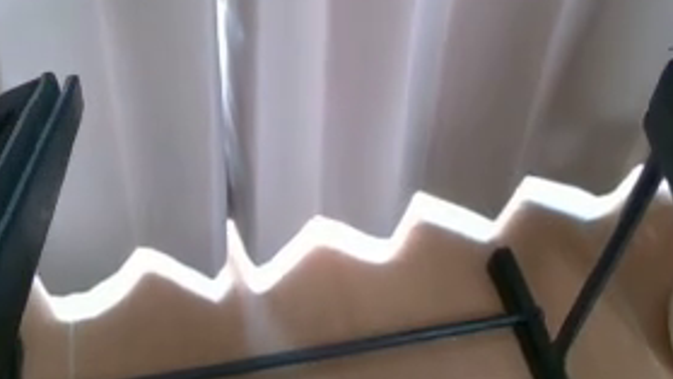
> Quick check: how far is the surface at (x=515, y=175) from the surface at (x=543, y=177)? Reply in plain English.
Measured in 3D, the distance from the surface at (x=515, y=175) to the surface at (x=543, y=177) is 15 centimetres.
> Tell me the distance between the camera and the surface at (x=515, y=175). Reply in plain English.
The range from the camera to the surface at (x=515, y=175) is 121 centimetres.
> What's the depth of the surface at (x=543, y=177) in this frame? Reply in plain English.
The image puts the surface at (x=543, y=177) at a depth of 133 centimetres.
